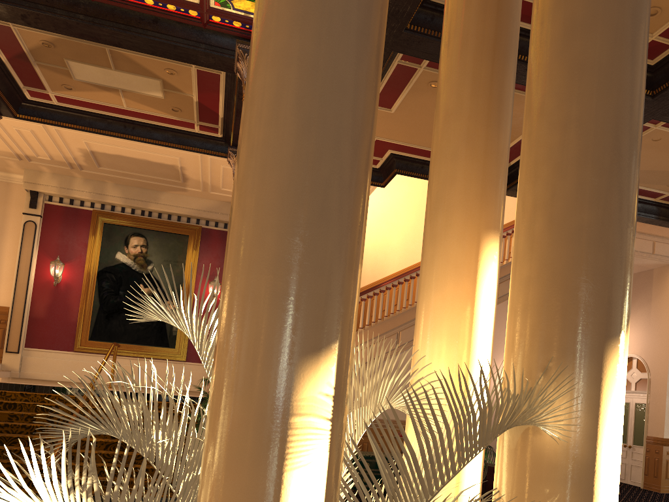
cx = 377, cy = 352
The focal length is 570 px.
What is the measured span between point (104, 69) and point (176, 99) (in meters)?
1.07

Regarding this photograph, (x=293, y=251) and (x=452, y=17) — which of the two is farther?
(x=452, y=17)

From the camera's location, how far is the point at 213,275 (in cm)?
1452

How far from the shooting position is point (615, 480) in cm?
157

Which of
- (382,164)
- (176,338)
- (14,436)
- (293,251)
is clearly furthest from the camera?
(176,338)

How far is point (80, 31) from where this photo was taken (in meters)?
6.81

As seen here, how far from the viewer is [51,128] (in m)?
10.7

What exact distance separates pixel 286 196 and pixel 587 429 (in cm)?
99

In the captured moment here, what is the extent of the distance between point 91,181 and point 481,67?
13508mm

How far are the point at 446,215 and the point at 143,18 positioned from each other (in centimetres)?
638

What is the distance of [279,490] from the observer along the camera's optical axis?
128 cm

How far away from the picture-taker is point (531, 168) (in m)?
1.67

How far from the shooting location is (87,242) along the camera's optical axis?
1371 cm

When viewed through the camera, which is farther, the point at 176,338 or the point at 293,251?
the point at 176,338

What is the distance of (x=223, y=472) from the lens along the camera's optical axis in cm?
130

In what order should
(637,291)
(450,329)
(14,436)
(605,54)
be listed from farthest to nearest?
(637,291) → (14,436) → (450,329) → (605,54)

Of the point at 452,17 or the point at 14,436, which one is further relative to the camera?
the point at 14,436

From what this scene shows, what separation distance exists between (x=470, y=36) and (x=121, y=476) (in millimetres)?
2194

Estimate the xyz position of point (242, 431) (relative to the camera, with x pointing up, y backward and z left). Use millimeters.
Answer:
(-180, -1290, 307)

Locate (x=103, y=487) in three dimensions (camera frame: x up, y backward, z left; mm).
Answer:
(-1912, -8045, 3878)

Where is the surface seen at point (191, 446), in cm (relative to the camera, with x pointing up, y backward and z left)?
(-30, -179, 59)

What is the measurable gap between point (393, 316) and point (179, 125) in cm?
542

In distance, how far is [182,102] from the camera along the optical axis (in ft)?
29.6
